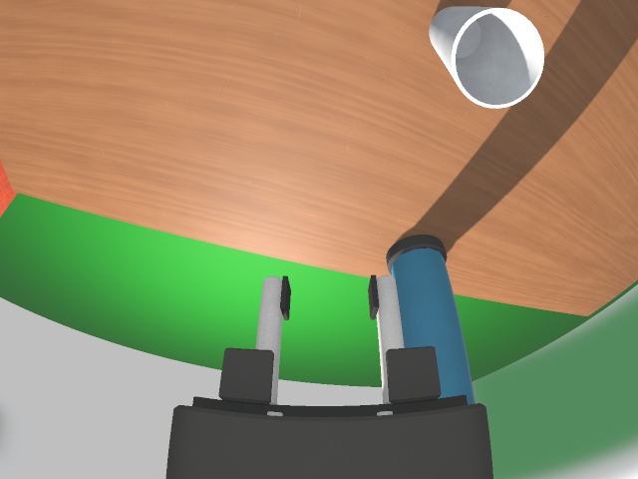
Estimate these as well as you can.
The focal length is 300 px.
(1) lateral offset of the cup from the gripper fingers?
Solution: 5 in to the right
(2) what is distance of the cup to the camera
Solution: 7 in
(3) Which one is the hand closer to, pixel (331, 62) or pixel (247, 179)?
Solution: pixel (331, 62)
(4) How far is pixel (457, 107) in front of your fingers, counting only the gripper's forward direction?
Solution: 8 in
(5) Check: pixel (457, 107) lies to the left of the end effector?
Solution: no
